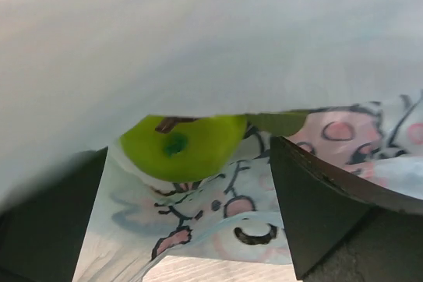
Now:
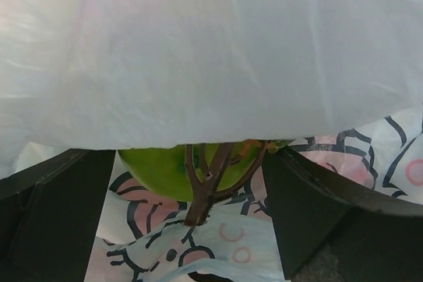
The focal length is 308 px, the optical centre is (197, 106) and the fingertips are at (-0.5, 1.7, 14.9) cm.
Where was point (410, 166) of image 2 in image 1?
[411, 128]
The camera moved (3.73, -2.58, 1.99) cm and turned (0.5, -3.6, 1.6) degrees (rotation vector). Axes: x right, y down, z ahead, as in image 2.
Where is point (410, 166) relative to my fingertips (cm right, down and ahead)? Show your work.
Same point in image 1: (411, 128)
Lens distortion: small
Without the rotation = (411, 128) rotated by (-0.5, 3.6, -1.6) degrees = (442, 125)
Parallax in y = 125 - 166 = -41 px
Pixels from centre = 125 - 106 = 19 px
Depth = (focal length · move down - pixels from centre · move ahead) / parallax = (308 · (-2.58) - 19 · 1.99) / (-41) = (-794.64 - 37.81) / (-41) = -832.45 / (-41) = 20.3 cm
Right of the camera ≈ 14.3 cm
Down from the camera ≈ 4.0 cm
Offset = (right, down, depth) - fingertips = (14.3, 4.0, 20.3) - (-0.5, 1.7, 14.9) = (14.8, 2.3, 5.4) cm
Would the fingertips close on that exact spot? no
